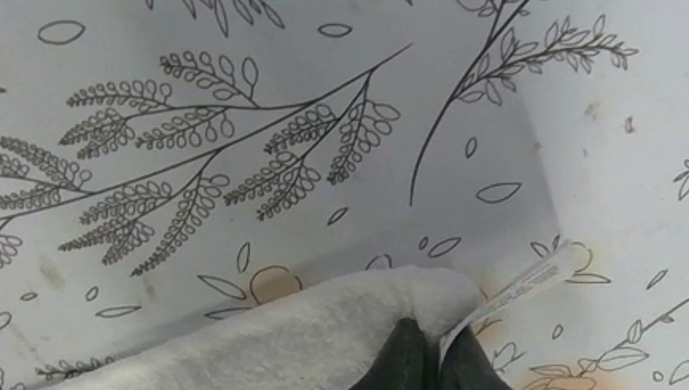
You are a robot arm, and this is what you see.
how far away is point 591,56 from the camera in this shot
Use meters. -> ~0.128m.
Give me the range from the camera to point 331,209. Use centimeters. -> ~14.1cm.
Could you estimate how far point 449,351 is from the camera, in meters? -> ~0.119m.
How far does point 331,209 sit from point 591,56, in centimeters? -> ~5.8cm.
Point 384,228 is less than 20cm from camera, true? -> Yes.
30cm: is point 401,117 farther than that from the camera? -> No.
